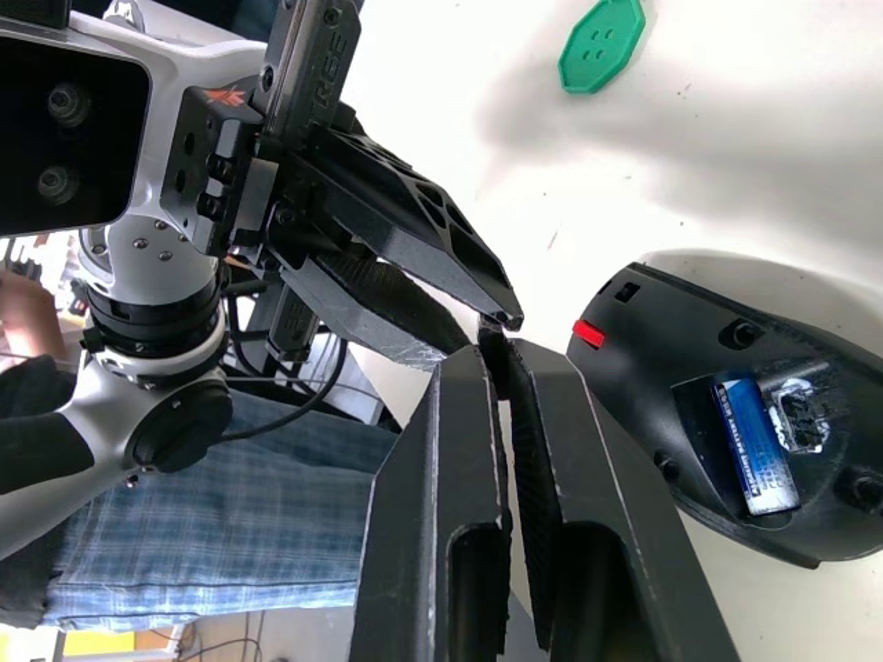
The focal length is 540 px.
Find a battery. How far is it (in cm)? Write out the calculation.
Position in the image: (755, 444)
Endpoints: (732, 379), (776, 511)
Span in the image = √((776 - 732)² + (511 - 379)²) = 139 px
Actual span ≈ 3.4 cm
Distance = focal length · actual span / span in the image = 540 · 3.4 / 139 = 13.2 cm
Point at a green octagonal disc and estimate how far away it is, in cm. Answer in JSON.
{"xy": [603, 46], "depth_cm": 24.3}
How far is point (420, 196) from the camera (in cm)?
11.4
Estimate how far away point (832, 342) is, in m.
0.13
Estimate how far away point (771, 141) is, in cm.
17.6
